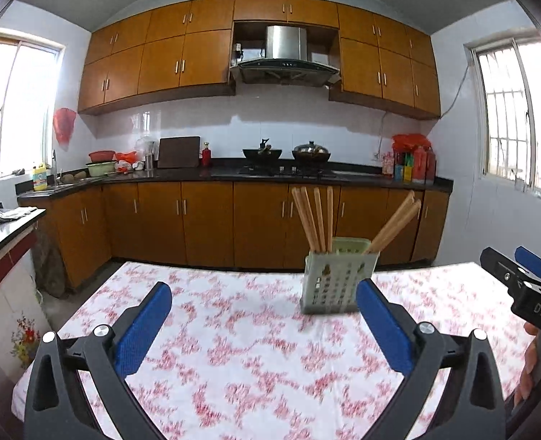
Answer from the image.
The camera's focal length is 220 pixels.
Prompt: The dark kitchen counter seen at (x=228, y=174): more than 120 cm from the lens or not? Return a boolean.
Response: true

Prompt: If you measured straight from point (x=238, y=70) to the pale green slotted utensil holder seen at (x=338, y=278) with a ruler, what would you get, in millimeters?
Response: My estimate is 1734 mm.

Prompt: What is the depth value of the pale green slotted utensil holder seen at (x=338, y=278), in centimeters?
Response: Maybe 39.0 cm.

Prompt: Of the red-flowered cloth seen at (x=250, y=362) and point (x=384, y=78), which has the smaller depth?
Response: The red-flowered cloth seen at (x=250, y=362) is closer.

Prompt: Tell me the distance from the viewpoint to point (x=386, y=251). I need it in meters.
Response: Around 1.723 m.

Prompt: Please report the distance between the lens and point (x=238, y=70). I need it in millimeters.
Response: 1474 mm from the camera.

